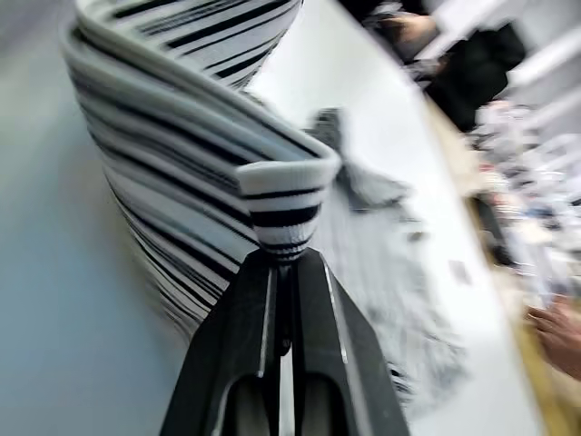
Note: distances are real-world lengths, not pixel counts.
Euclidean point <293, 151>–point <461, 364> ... 0.366 m.
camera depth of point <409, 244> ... 0.366 m.
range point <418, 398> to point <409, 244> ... 0.182 m.
